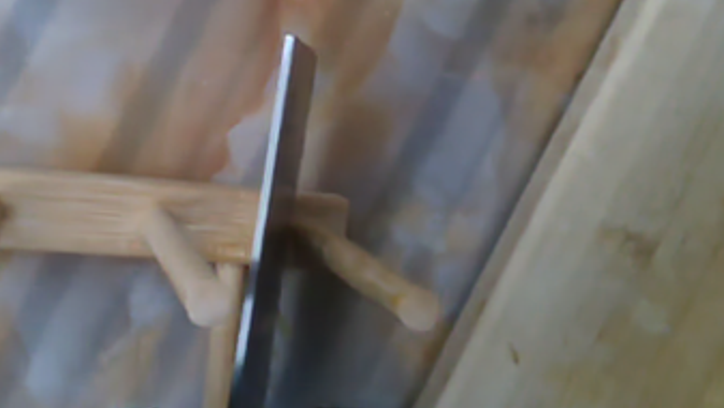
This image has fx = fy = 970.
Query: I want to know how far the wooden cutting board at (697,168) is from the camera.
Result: 30.6 cm.
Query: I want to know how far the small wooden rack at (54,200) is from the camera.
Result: 25.3 cm.
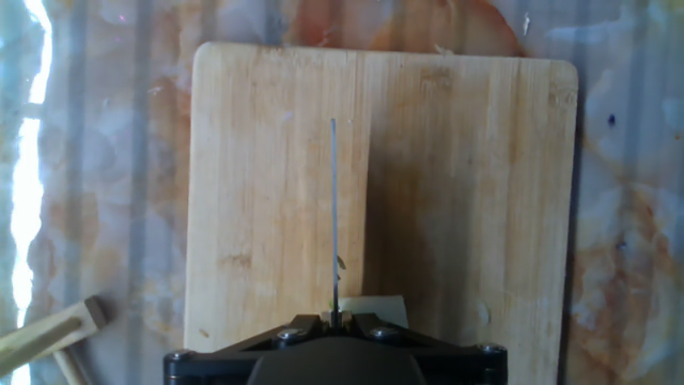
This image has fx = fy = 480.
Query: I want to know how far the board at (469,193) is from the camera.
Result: 30.0 cm.
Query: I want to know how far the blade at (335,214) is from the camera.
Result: 28.4 cm.
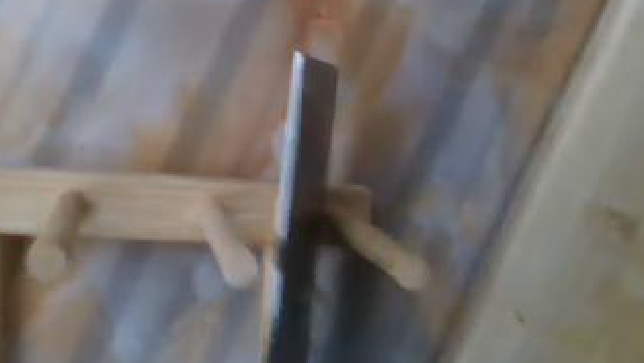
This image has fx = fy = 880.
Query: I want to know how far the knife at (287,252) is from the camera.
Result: 22.5 cm.
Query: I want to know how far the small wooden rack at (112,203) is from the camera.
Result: 28.8 cm.
